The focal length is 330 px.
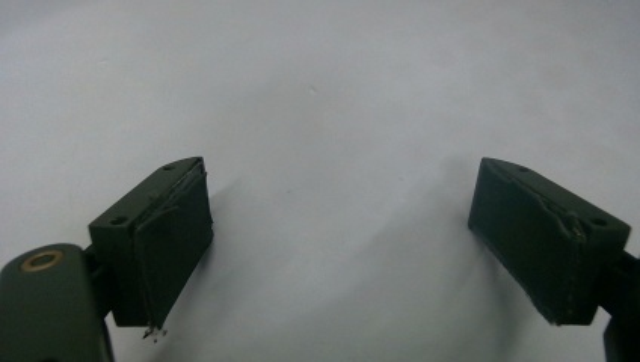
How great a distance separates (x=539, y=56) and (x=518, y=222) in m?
0.094

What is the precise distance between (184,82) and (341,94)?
0.060 m

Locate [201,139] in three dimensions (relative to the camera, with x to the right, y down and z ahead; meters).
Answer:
(-0.042, -0.015, 0.115)

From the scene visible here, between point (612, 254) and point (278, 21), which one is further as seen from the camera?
point (278, 21)

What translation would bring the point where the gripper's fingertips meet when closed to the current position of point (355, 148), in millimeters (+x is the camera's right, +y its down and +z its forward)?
(2, -13, 2)

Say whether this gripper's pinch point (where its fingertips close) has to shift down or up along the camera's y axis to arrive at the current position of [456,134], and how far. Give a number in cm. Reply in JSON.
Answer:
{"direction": "up", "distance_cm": 1.8}

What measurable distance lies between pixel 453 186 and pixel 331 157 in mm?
42

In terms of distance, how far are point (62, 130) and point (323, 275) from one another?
0.343 ft

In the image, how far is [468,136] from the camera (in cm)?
11.6

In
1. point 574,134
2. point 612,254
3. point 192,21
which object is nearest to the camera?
point 612,254

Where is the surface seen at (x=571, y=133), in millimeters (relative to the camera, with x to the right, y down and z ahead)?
(91, -17, 118)

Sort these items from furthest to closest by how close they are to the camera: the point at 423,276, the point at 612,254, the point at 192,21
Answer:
the point at 192,21
the point at 423,276
the point at 612,254

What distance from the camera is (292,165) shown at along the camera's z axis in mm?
111

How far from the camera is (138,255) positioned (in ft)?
0.200

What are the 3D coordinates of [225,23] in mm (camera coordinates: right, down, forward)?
(-40, -67, 138)

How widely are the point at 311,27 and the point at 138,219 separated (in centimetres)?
10.9

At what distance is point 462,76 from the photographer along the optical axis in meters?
0.128

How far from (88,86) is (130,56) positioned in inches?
0.77

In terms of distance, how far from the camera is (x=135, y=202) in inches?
2.64

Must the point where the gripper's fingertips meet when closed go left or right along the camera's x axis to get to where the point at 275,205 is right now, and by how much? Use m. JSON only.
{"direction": "left", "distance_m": 0.024}

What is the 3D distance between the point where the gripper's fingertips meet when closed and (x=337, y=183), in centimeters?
0.6

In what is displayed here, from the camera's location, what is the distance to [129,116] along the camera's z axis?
0.386 ft

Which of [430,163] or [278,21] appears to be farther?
[278,21]

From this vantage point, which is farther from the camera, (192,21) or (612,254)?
(192,21)

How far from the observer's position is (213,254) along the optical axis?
0.323 ft

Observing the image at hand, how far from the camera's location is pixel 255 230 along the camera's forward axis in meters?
0.102

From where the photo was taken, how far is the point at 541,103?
123mm
